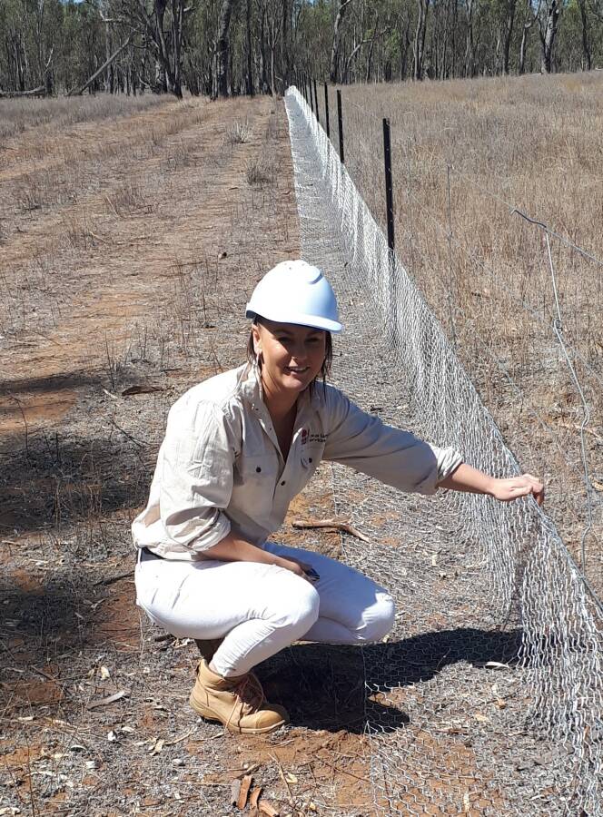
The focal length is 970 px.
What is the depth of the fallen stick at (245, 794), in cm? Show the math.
Edges: (248, 775), (240, 809)
True size ≈ 9.2 cm
Apparent size = sqrt((248 - 240)^2 + (809 - 775)^2) = 35 px
Depth = focal length * true size / apparent size = 970 * 9.2 / 35 = 255.0 cm
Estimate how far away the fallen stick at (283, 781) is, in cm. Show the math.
Edges: (272, 754), (294, 809)
True size ≈ 15.6 cm
Apparent size = sqrt((294 - 272)^2 + (809 - 754)^2) = 59 px
Depth = focal length * true size / apparent size = 970 * 15.6 / 59 = 256.5 cm
